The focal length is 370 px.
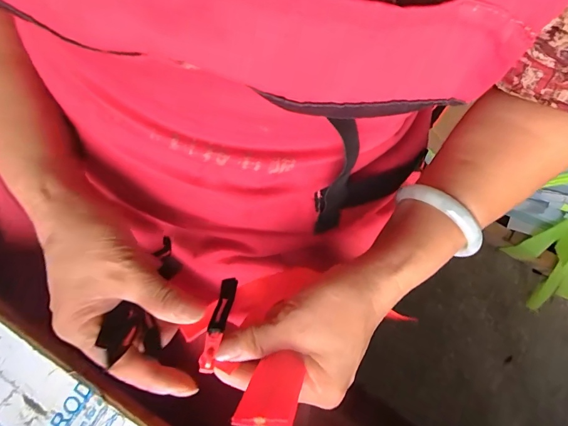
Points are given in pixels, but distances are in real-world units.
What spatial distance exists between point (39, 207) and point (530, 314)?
1.168 metres

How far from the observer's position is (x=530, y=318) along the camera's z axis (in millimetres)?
998

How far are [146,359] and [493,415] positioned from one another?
1.039 metres

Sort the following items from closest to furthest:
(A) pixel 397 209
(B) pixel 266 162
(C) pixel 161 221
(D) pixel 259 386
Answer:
1. (D) pixel 259 386
2. (B) pixel 266 162
3. (A) pixel 397 209
4. (C) pixel 161 221

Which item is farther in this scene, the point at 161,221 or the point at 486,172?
the point at 161,221

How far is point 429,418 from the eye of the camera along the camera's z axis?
946 millimetres

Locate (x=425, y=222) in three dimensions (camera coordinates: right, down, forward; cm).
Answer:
(9.7, 0.6, 24.9)

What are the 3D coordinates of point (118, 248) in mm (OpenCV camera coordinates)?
(-105, 22, 238)

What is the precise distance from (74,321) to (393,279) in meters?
0.200

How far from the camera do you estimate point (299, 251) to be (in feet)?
1.051

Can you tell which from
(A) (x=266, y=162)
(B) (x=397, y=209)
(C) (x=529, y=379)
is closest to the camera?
(A) (x=266, y=162)

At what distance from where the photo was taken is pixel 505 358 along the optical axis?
0.972m

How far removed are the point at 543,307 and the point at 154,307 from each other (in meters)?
1.142

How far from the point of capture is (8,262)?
36.4cm

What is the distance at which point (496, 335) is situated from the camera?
3.246 feet

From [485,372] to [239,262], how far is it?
943 mm

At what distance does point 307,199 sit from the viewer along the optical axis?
0.285m

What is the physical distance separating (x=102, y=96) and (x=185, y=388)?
190 mm

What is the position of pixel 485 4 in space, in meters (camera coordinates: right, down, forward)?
(0.078, -0.080, 0.139)

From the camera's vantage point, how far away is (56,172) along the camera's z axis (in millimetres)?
250

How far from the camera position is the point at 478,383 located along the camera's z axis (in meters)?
0.955

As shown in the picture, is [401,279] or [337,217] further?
[337,217]

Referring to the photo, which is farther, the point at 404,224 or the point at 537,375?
the point at 537,375
